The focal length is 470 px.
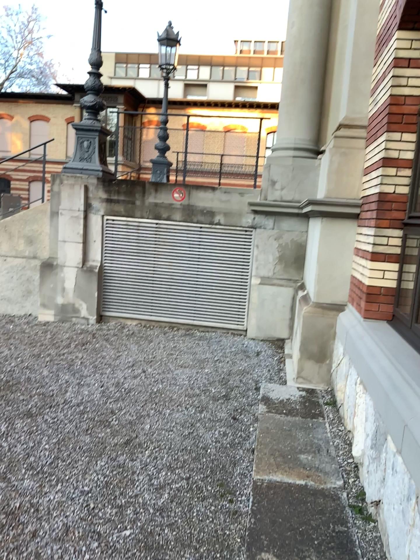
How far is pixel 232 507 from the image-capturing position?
2742mm

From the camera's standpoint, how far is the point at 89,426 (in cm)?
364

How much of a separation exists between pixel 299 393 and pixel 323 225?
1753 millimetres

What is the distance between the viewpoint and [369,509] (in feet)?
8.90

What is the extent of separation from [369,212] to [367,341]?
3.76 ft

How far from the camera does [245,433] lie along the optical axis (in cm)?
371

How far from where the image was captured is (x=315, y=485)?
2.97m

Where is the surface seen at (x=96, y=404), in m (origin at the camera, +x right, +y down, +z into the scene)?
(-0.99, 1.14, 4.07)

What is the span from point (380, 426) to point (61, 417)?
2464 millimetres

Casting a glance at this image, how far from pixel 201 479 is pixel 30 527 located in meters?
1.05

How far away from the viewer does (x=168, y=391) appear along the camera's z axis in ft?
14.8

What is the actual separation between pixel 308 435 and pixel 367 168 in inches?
88.1

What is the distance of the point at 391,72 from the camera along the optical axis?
3.73 metres

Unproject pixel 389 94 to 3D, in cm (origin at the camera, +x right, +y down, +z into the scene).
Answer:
(145, -145, 375)

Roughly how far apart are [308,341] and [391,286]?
51.0 inches

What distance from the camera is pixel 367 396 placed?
2930 mm

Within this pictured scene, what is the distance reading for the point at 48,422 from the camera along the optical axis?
367 cm

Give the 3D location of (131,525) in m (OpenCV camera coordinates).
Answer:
(-0.42, 1.36, 2.53)
